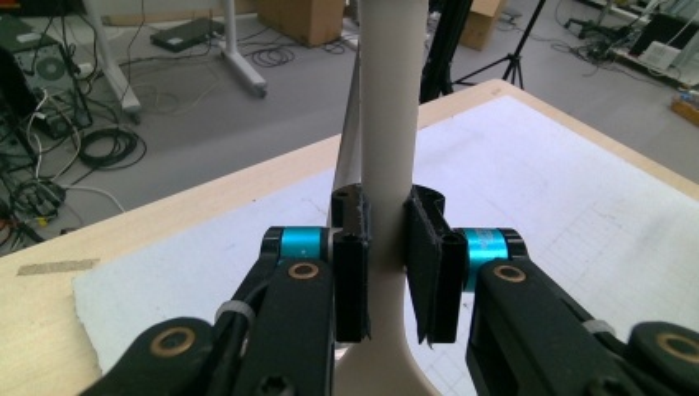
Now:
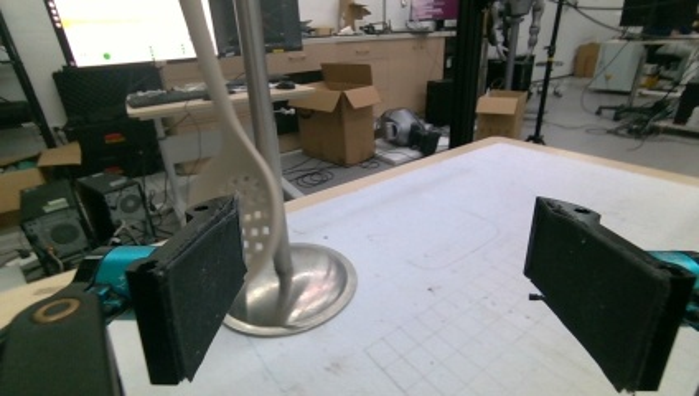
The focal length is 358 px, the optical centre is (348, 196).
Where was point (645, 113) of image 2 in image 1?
[608, 36]
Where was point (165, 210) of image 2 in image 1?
[92, 73]
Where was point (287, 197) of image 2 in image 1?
[243, 78]
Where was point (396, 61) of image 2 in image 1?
out of view
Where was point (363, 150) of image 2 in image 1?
[328, 30]
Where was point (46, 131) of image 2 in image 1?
out of view
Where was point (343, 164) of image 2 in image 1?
[305, 43]
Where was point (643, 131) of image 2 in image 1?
[601, 56]
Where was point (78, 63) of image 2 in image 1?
out of view
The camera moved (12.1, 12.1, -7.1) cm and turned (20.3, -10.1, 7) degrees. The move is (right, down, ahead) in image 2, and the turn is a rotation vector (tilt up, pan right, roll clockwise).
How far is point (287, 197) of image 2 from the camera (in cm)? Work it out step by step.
In image 1: (243, 78)
Lens distortion: small
Corrected for the turn = (243, 78) rotated by (-20.3, 10.1, -7) degrees = (307, 219)
Parallax in y = 219 - 197 = 22 px
Pixels from centre = 219 - 196 = 23 px
Depth = (focal length · move down - pixels from centre · move ahead) / parallax = (358 · 12.1 - 23 · (-7.1)) / 22 = (4331.8 - (-163.3)) / 22 = 4495.1 / 22 = 204.3 cm
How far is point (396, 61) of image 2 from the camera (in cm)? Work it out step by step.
In image 1: out of view, so can't triangulate
Estimated depth ≈ 323.2 cm
